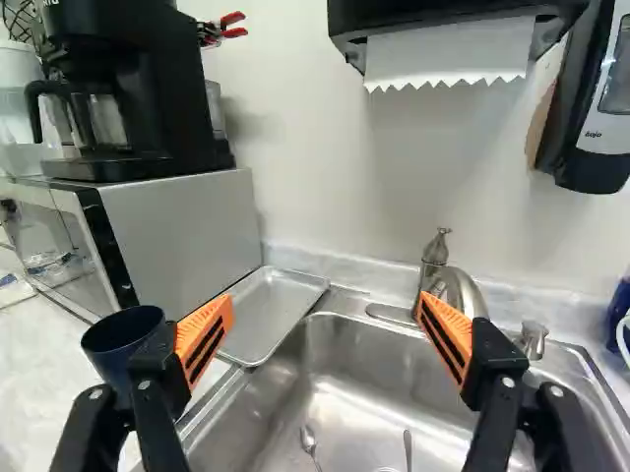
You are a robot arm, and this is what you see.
Prompt: The tray at pixel (x=261, y=320) is how far from the camera?
[A] 30 centimeters
[B] 16 centimeters
[C] 55 centimeters
Response: [C]

Prompt: Estimate how far from the lens the sink at pixel (x=370, y=414) is.
[A] 104 centimeters
[B] 55 centimeters
Response: [B]

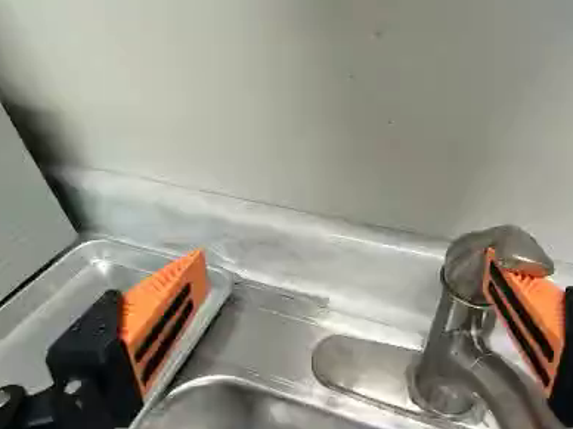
Prompt: The curved silver tap at pixel (x=454, y=341) is how far from the camera?
[A] 13 centimeters
[B] 25 centimeters
Response: [B]

Prompt: Estimate how far from the lens the surface at (x=341, y=428) is.
[A] 59 centimeters
[B] 35 centimeters
Response: [B]

